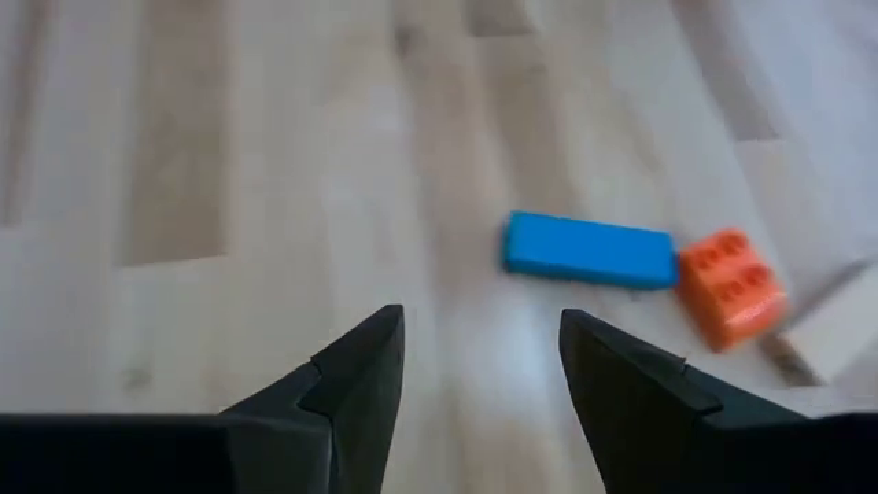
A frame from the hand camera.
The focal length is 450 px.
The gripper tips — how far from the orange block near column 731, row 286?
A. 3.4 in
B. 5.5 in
B
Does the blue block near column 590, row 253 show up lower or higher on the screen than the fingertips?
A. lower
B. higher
B
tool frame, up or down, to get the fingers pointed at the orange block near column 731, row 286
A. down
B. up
A
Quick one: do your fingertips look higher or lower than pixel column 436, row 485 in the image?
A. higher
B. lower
A
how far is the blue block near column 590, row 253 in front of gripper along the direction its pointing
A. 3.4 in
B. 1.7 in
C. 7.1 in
A
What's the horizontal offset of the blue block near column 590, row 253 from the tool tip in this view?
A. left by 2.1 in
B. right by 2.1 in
B
